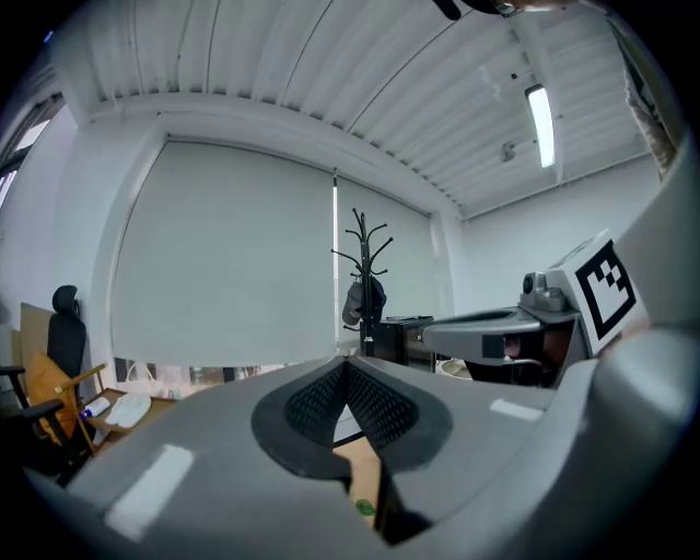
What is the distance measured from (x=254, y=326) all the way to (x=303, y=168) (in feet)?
5.046

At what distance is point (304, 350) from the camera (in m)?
1.211

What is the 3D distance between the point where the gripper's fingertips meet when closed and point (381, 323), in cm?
99.3

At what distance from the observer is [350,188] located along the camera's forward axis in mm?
1762

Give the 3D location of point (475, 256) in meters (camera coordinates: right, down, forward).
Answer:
(2.558, -0.420, 2.800)

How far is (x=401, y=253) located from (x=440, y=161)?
1.430 metres

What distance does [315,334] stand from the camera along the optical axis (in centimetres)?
128.3

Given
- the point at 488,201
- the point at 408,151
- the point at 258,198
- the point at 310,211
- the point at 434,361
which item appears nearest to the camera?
the point at 434,361

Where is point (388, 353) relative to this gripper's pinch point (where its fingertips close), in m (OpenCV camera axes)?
(0.254, 0.426, 0.853)

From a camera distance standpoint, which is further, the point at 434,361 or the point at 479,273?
the point at 479,273

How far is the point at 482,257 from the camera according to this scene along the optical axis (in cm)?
267.9

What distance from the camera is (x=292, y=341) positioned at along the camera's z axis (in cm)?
117.8

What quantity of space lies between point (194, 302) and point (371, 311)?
116.3cm

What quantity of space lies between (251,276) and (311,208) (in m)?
0.815

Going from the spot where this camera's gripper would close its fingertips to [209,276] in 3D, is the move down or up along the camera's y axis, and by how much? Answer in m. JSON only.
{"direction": "up", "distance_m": 0.062}

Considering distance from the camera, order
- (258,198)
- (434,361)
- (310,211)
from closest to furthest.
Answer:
1. (434,361)
2. (258,198)
3. (310,211)

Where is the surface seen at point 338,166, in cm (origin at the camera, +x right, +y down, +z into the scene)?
(-9.5, -125.3, 166.0)

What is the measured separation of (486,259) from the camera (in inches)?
103.35

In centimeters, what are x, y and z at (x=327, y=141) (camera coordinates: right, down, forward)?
(-19.3, -135.7, 136.8)

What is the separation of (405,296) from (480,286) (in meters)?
2.021

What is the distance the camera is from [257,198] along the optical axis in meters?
1.205

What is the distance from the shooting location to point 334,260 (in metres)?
1.491

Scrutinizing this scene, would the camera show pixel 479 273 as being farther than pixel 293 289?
Yes

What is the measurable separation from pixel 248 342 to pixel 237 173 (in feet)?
4.559

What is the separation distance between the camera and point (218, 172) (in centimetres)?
104.1

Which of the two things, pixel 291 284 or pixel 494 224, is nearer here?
pixel 291 284

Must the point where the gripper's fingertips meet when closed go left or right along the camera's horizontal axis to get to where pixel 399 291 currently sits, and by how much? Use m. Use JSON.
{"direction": "right", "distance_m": 0.611}
